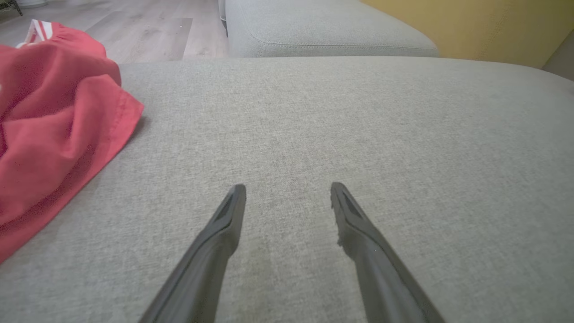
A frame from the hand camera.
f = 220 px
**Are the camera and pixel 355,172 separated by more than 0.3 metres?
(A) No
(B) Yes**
(A) No

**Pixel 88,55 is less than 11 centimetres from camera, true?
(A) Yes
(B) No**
(B) No

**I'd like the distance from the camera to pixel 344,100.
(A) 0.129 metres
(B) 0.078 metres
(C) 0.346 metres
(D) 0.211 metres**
(D) 0.211 metres

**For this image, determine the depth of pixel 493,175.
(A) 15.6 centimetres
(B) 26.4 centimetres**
(A) 15.6 centimetres

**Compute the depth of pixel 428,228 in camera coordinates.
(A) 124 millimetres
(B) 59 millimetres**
(A) 124 millimetres

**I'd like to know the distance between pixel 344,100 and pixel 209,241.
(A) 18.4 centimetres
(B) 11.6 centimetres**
(A) 18.4 centimetres

